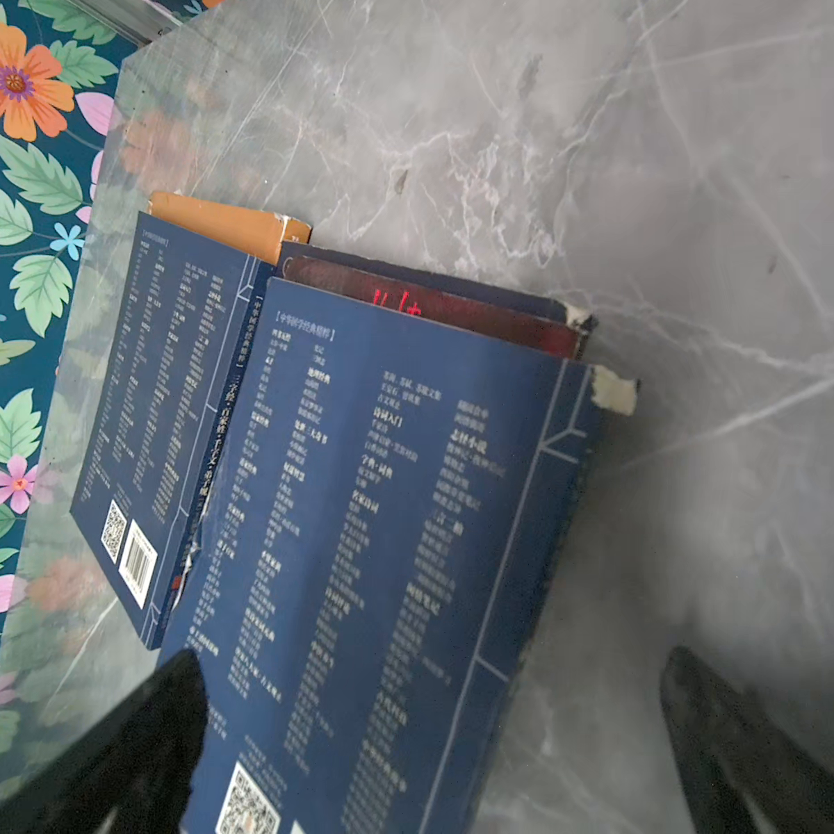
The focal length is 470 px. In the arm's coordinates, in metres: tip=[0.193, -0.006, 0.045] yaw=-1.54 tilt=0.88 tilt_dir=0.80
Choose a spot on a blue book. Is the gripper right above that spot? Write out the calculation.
Blue book: pixel (378, 534)
Spot straight below the gripper: (493, 638)
Error right in the picture ≈ -0.039 m
Error up in the picture ≈ 0.021 m
Picture right, in the arm's axes = (cos(yaw), sin(yaw)) = (cos(-1.54), sin(-1.54)) = (0.031, -1.000)
Picture up, in the arm's axes = (-sin(yaw), cos(yaw)) = (1.000, 0.031)
Move = error right · picture right + error up · picture up = -0.039 · (0.031, -1.000) + 0.021 · (1.000, 0.031) = (0.020, 0.040) m
New position = tip + move = (0.193, -0.006) + (0.020, 0.040) = (0.213, 0.034) m
Length of the move = √(0.020² + 0.040²) = 0.045 m
Lined up (within 0.02 m)? 0.045 ≥ 0.02, so no
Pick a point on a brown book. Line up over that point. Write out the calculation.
Brown book: pixel (415, 299)
Spot straight below the gripper: (493, 638)
Error right in the picture ≈ -0.034 m
Error up in the picture ≈ 0.091 m
Picture right, in the arm's axes = (cos(yaw), sin(yaw)) = (cos(-1.54), sin(-1.54)) = (0.031, -1.000)
Picture up, in the arm's axes = (-sin(yaw), cos(yaw)) = (1.000, 0.031)
Move = error right · picture right + error up · picture up = -0.034 · (0.031, -1.000) + 0.091 · (1.000, 0.031) = (0.090, 0.037) m
New position = tip + move = (0.193, -0.006) + (0.090, 0.037) = (0.283, 0.031) m
Length of the move = √(0.090² + 0.037²) = 0.097 m
Lined up before moving (within 0.02 m)? 0.097 ≥ 0.02, so no
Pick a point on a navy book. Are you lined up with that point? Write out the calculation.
Navy book: pixel (192, 299)
Spot straight below the gripper: (493, 638)
Error right in the picture ≈ -0.165 m
Error up in the picture ≈ 0.115 m
Picture right, in the arm's axes = (cos(yaw), sin(yaw)) = (cos(-1.54), sin(-1.54)) = (0.031, -1.000)
Picture up, in the arm's axes = (-sin(yaw), cos(yaw)) = (1.000, 0.031)
Move = error right · picture right + error up · picture up = -0.165 · (0.031, -1.000) + 0.115 · (1.000, 0.031) = (0.110, 0.169) m
New position = tip + move = (0.193, -0.006) + (0.110, 0.169) = (0.303, 0.163) m
Length of the move = √(0.110² + 0.169²) = 0.202 m
Lined up (within 0.02 m)? 0.202 ≥ 0.02, so no
